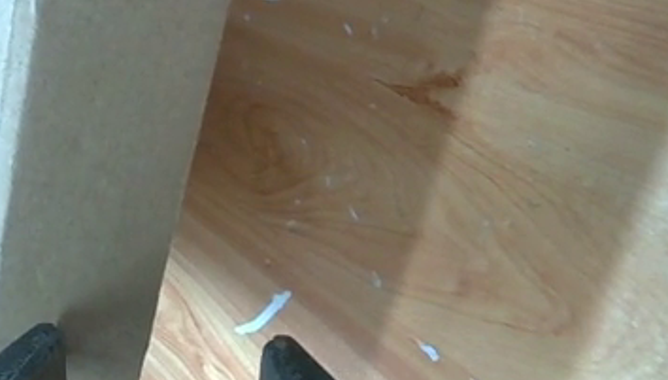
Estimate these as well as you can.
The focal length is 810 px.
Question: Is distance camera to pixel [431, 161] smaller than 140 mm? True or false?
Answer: False.

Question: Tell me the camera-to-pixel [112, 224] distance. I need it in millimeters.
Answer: 146 mm.

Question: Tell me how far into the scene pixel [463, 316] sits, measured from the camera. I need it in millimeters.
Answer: 220 mm.

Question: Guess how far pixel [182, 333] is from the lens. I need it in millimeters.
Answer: 314 mm.

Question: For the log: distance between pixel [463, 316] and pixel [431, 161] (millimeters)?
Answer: 42 mm.

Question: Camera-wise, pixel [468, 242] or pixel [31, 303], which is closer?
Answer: Pixel [31, 303].

